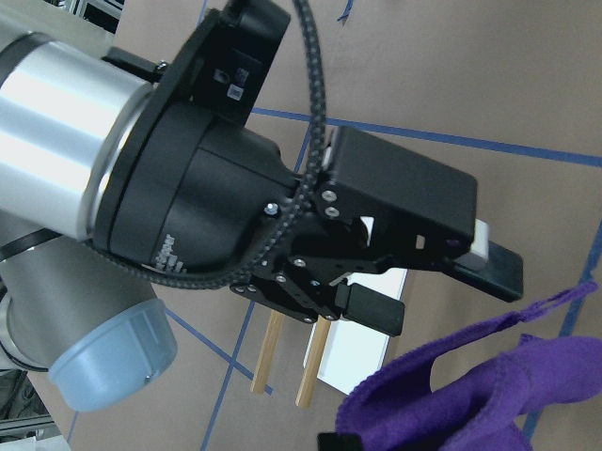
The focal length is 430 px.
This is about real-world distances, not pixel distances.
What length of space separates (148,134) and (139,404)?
0.81m

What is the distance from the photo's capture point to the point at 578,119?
43.6cm

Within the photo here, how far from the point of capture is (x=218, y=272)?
0.599 feet

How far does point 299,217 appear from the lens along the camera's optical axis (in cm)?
17.4

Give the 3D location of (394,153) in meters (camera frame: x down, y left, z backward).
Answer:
(-0.025, -0.032, -0.152)

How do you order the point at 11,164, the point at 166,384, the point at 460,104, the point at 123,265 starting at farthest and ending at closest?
1. the point at 166,384
2. the point at 460,104
3. the point at 123,265
4. the point at 11,164

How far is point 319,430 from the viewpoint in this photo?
22.37 inches

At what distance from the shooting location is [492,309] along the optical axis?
0.46 m

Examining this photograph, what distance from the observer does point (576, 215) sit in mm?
423

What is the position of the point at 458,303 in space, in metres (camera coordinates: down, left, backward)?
(0.088, -0.173, -0.481)

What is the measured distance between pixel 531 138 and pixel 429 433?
383 mm

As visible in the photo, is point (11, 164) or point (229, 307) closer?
point (11, 164)

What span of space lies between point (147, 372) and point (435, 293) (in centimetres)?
34.1

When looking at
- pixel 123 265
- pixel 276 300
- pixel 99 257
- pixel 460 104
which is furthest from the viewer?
pixel 460 104

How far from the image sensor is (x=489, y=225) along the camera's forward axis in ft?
1.56

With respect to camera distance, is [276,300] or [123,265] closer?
[123,265]

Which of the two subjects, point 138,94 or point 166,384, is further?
point 166,384

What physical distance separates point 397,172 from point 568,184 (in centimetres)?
36.7

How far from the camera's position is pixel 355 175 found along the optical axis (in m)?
0.15

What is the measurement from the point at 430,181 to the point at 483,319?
363mm

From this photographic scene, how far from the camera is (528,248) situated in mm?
445

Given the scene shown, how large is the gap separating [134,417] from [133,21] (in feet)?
3.16

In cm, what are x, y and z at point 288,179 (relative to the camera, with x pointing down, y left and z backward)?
(-1.8, 0.6, -17.3)
